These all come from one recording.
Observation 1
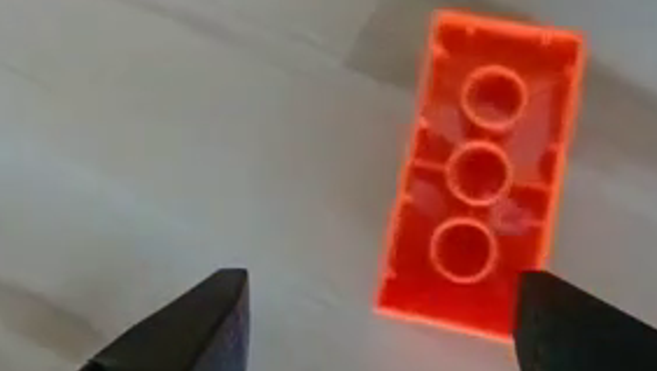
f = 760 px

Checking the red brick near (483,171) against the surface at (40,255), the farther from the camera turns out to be the surface at (40,255).
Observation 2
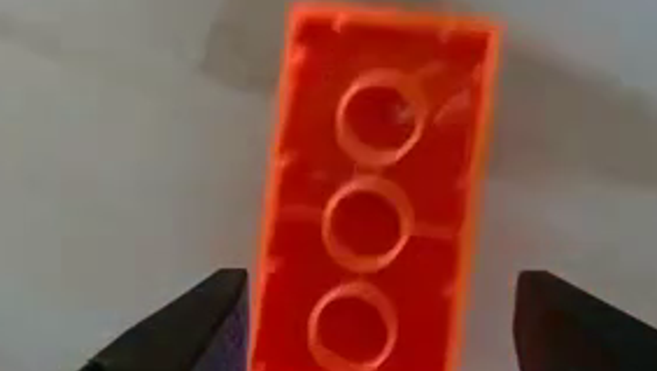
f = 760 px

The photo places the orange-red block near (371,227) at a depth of 4.6 inches.
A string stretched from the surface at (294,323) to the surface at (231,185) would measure 1.3 inches.
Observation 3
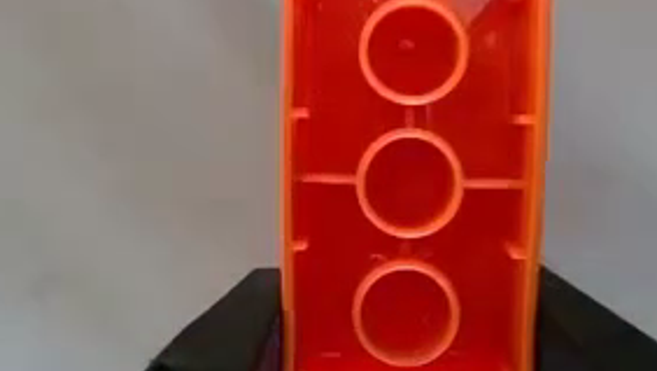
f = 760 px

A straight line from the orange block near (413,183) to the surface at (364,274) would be 0.5 inches long.
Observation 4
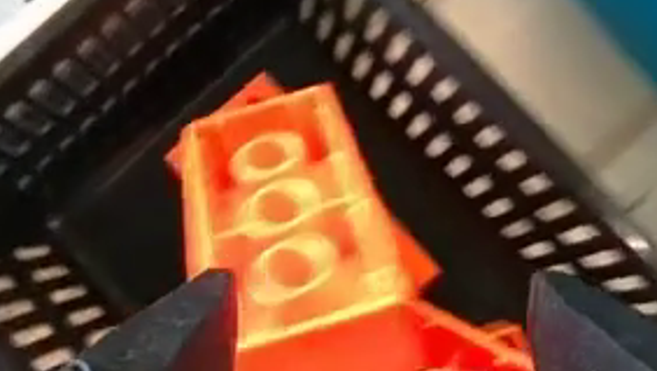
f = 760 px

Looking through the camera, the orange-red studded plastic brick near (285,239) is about 5.7 inches away.
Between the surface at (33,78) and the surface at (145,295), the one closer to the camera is the surface at (33,78).
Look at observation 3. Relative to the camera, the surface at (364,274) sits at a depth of 3.7 inches.
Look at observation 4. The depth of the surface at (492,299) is 7.6 inches.
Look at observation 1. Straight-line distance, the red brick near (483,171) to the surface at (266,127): 2.3 inches.
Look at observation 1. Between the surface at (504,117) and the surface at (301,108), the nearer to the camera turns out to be the surface at (504,117).
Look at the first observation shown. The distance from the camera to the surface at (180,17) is 7.7 inches.
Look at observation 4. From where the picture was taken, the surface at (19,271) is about 6.9 inches away.
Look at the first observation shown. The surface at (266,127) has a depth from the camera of 7.4 inches.
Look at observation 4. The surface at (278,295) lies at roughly 5.5 inches from the camera.
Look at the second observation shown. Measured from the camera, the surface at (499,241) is 5.3 inches away.
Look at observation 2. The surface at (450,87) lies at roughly 4.5 inches from the camera.
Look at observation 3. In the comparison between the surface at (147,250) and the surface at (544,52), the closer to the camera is the surface at (544,52).
